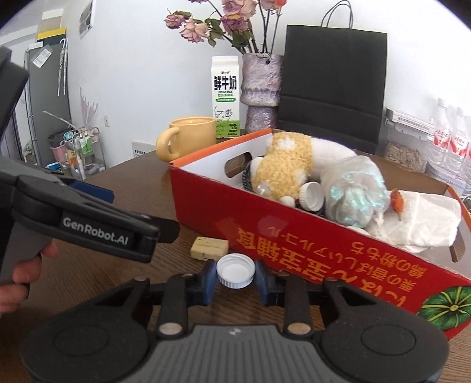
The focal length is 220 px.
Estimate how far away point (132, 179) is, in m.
0.35
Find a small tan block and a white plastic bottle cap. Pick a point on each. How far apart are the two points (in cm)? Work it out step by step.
Small tan block: pixel (205, 249), depth ≈ 19.6 cm
White plastic bottle cap: pixel (311, 196), depth ≈ 21.0 cm
Gap across the image ≈ 11.5 cm
Depth gap = 21.0 - 19.6 = 1.4 cm
Straight-line distance = sqrt(gap across the image^2 + depth gap^2) = sqrt(11.5^2 + 1.4^2) = 11.6 cm
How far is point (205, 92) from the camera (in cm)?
73.0
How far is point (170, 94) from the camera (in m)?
0.84
